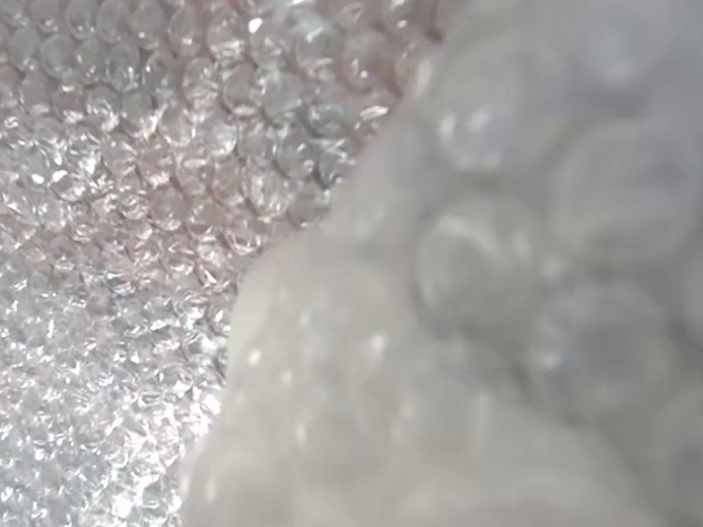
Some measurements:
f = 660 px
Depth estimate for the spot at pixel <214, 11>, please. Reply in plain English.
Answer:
The distance between the camera and the spot at pixel <214, 11> comes out to 15.4 centimeters.
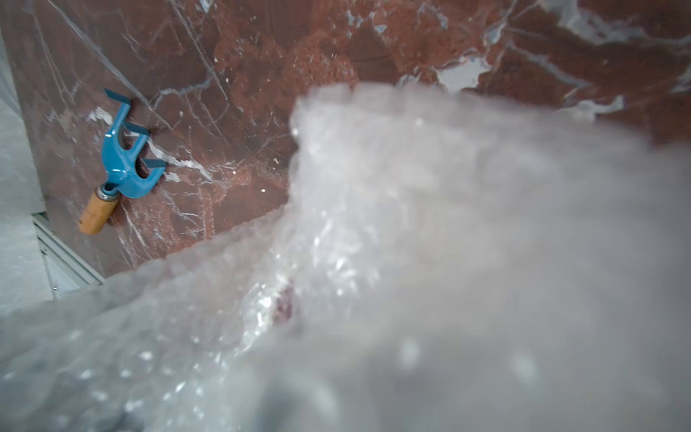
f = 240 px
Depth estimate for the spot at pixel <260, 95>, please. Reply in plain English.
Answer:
The distance between the camera and the spot at pixel <260, 95> comes out to 16.6 centimeters.
